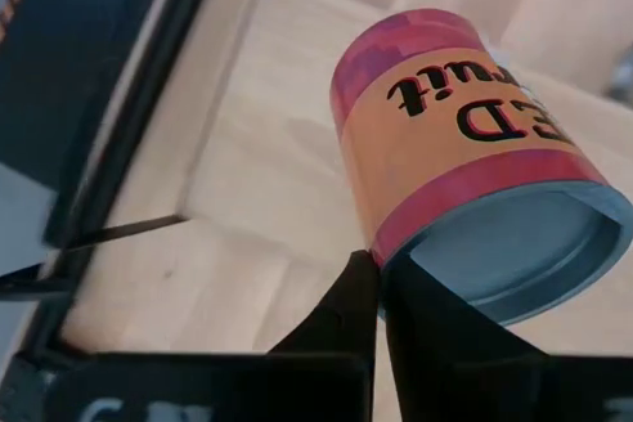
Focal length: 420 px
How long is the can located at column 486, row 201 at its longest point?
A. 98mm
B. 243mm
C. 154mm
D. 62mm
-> A. 98mm
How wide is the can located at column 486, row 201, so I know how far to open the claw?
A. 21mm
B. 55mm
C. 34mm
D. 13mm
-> B. 55mm
